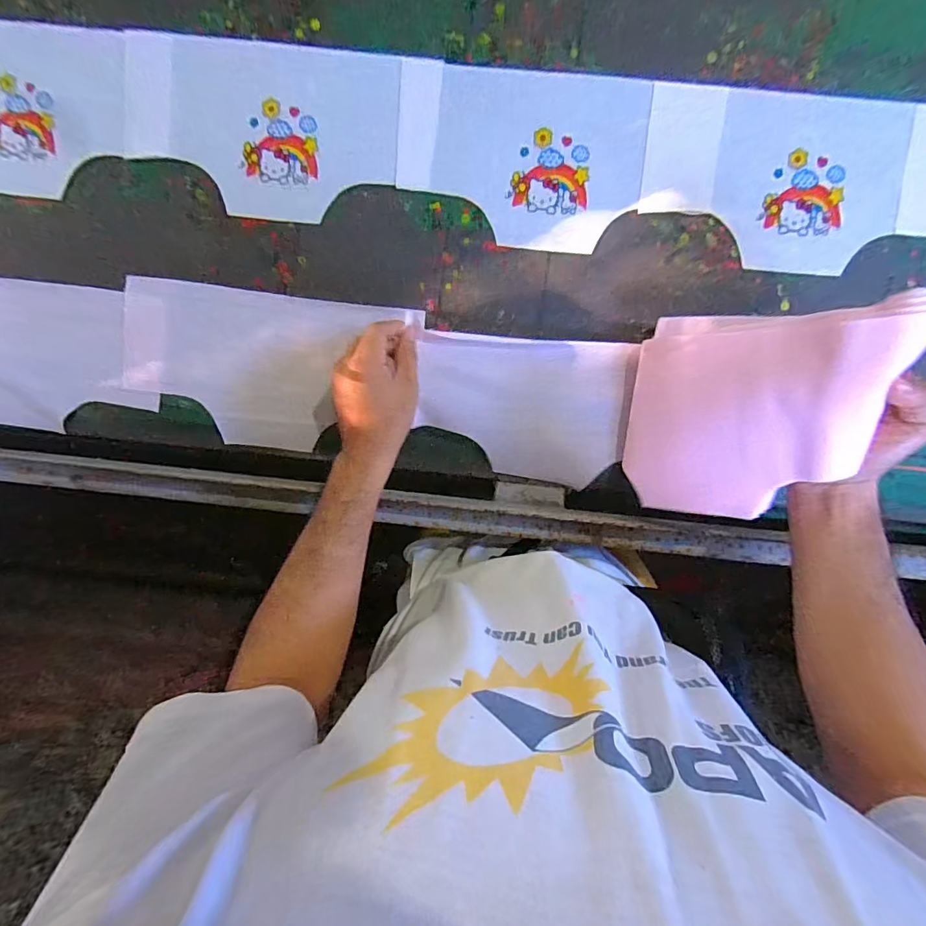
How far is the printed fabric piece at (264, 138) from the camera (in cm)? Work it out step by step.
Opposite edges: (124, 116), (433, 149)
Physical span ≈ 32.3 cm
Apparent span = √((433 − 124)² + (149 − 116)²) = 311 px
Focal length ≈ 470 px
Depth = focal length × physical span ÷ apparent span = 470 × 32.3 ÷ 311 = 48.8 cm
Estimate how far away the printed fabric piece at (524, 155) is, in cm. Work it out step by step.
Opposite edges: (397, 147), (642, 170)
Physical span ≈ 25.2 cm
Apparent span = √((642 − 397)² + (170 − 147)²) = 246 px
Depth = focal length × physical span ÷ apparent span = 470 × 25.2 ÷ 246 = 48.1 cm
